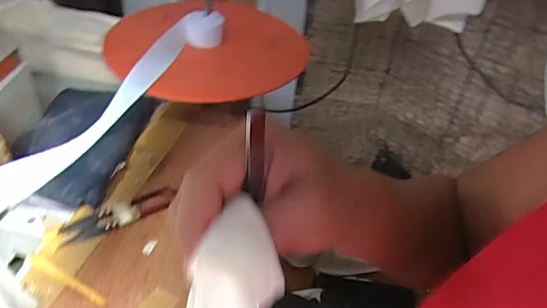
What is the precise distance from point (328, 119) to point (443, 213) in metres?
0.824

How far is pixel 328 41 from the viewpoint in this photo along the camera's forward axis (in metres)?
1.076

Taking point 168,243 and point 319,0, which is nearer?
point 168,243

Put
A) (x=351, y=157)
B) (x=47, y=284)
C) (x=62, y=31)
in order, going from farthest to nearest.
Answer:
(x=351, y=157), (x=62, y=31), (x=47, y=284)

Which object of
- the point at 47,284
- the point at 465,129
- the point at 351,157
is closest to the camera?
the point at 47,284

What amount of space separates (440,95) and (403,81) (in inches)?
4.21

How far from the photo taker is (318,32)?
1.050m

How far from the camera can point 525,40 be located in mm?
848

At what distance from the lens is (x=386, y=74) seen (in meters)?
1.094

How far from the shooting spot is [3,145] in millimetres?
395

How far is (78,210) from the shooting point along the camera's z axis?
0.441 meters

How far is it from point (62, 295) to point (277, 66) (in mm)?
377

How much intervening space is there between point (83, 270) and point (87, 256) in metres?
0.016

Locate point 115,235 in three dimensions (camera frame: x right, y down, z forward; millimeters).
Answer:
(-154, 80, 429)

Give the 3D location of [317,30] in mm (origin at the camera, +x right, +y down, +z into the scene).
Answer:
(105, -292, 1047)

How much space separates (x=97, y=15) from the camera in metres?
0.615

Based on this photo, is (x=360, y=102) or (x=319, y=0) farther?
(x=360, y=102)

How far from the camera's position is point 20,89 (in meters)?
0.477

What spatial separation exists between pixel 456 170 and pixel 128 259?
83.8 centimetres

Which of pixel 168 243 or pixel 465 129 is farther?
pixel 465 129

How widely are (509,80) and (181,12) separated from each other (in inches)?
26.48

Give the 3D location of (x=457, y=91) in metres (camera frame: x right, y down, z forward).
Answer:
(0.406, -0.139, 0.973)

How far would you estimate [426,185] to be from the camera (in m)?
0.384
